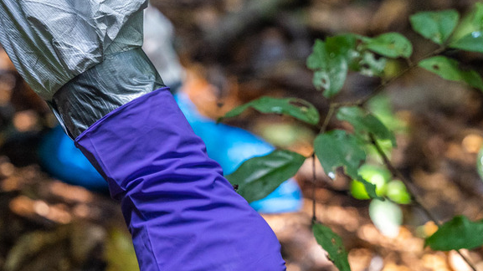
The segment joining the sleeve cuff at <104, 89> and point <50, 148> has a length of forty-six centimetres.
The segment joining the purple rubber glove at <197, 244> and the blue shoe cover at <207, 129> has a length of fifty centimetres.
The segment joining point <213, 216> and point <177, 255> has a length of three centimetres.
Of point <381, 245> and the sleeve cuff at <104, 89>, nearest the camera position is the sleeve cuff at <104, 89>.
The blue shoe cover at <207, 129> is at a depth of ninety centimetres.
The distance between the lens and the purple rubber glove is forty-two centimetres.
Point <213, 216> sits forty-three centimetres from the camera.
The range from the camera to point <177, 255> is forty-two centimetres.
